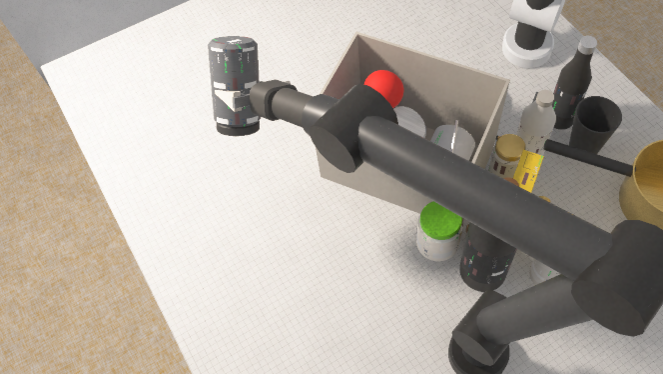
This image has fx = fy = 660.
The real-world distance between the bottle seen at column 573, row 83 and the jar seen at column 232, row 77 is approximately 0.65 metres.
The depth gap between the jar seen at column 232, row 77 and the farther spot at pixel column 93, row 345 is 1.07 metres.
The distance separating the spot at pixel column 93, row 345 and the spot at pixel column 47, row 117 is roughly 0.93 metres.
Measured point to point, the spot at pixel column 342, row 197 and the spot at pixel column 424, row 85 are 0.27 metres apart.
